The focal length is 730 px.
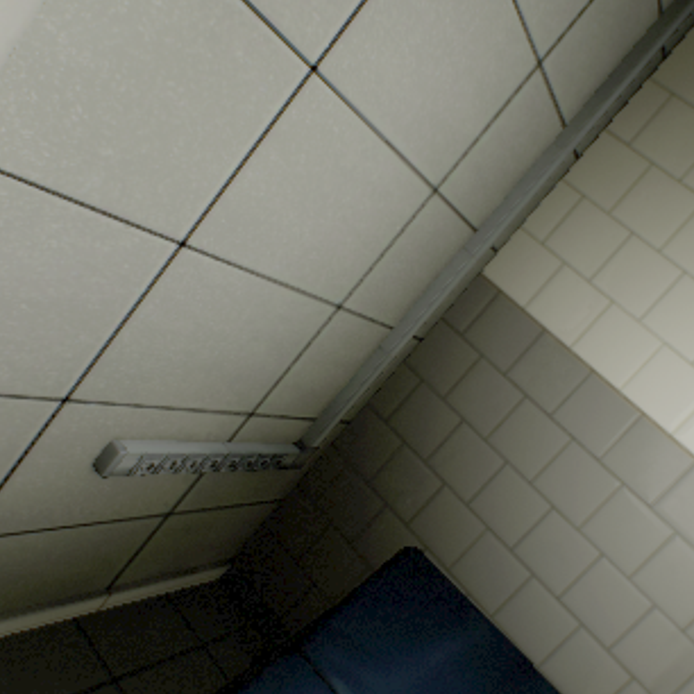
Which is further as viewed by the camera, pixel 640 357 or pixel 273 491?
pixel 273 491

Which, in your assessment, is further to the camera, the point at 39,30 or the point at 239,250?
the point at 239,250

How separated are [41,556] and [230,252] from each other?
1142 millimetres

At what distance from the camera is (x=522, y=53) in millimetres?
2124

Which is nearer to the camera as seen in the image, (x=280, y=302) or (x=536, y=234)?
(x=280, y=302)

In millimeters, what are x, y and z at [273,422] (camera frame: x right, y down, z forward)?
(-268, 286, 2684)

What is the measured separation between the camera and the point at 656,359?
2.72 metres

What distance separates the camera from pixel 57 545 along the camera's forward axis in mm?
2233

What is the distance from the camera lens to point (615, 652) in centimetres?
264

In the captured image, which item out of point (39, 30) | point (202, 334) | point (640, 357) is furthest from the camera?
point (640, 357)

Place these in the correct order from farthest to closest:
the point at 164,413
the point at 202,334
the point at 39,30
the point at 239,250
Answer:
the point at 164,413 > the point at 202,334 > the point at 239,250 > the point at 39,30

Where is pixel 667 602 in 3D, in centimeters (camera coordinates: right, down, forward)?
(118, 94, 258)

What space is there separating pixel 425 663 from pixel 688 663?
1129mm

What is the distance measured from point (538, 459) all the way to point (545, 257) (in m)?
0.82

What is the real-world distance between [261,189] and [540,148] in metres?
1.32

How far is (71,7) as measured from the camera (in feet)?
3.81

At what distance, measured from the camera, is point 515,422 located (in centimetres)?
291

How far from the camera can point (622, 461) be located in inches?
107

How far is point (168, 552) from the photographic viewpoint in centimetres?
284

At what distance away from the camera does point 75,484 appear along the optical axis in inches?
81.5

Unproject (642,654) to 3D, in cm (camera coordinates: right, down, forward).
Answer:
(109, 114, 260)

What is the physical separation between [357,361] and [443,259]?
0.51m

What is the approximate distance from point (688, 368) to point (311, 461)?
1.60 meters
